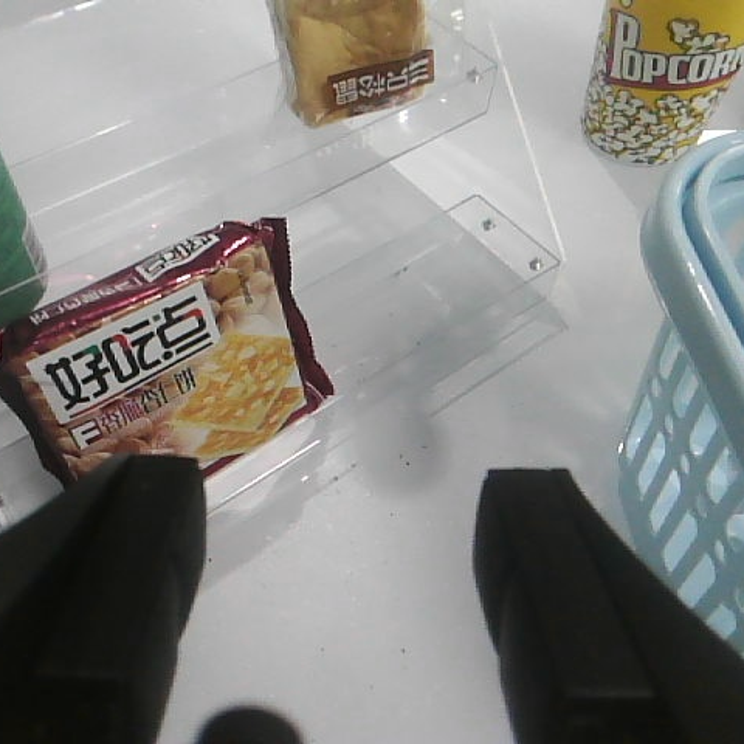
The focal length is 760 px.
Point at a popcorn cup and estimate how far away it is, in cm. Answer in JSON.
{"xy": [668, 58], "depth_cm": 50.0}
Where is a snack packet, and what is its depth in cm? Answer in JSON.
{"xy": [180, 355], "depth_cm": 34.6}
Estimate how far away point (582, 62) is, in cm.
65.8
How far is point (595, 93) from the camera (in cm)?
56.2
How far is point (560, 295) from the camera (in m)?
0.500
